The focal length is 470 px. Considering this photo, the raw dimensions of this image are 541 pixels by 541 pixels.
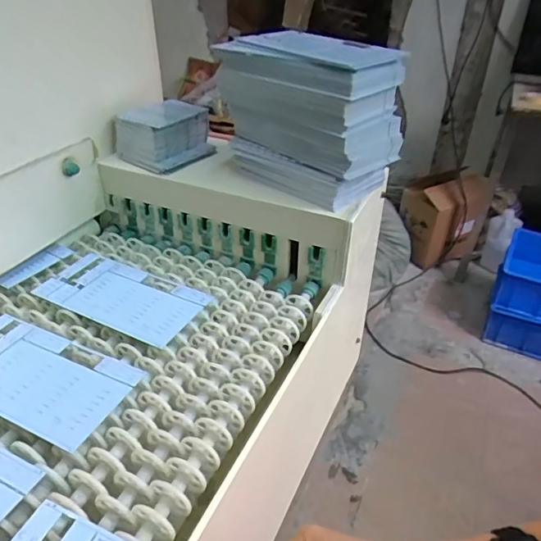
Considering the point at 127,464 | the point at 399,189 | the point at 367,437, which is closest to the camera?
the point at 127,464

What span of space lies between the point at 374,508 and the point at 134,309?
104.2 centimetres

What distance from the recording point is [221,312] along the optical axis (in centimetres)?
59.5

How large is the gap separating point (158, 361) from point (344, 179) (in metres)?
0.311

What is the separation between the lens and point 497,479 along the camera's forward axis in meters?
1.375

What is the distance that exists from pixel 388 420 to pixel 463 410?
0.251 metres

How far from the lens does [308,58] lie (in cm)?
55.4

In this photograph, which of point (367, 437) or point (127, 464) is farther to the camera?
point (367, 437)

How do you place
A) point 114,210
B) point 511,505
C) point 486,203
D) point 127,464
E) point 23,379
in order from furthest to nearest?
point 486,203, point 511,505, point 114,210, point 23,379, point 127,464

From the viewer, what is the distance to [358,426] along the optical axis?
5.039ft

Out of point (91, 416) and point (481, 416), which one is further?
point (481, 416)

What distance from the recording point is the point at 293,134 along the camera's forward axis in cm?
60.8

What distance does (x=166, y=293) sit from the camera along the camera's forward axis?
618 millimetres

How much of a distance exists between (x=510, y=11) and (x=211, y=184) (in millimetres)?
1276

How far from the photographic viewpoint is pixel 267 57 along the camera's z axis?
58.9cm

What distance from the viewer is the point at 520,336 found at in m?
1.661

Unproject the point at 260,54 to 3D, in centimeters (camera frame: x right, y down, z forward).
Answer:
(-1.3, -27.1, 59.2)

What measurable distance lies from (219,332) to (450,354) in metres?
1.378

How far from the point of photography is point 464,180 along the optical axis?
5.989 feet

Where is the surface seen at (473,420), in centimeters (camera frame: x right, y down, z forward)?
(65.6, 48.6, 152.4)

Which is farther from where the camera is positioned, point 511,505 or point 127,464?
point 511,505

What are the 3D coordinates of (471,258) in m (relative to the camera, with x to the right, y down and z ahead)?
(0.869, -0.051, 2.037)

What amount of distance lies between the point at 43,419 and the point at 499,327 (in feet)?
5.338
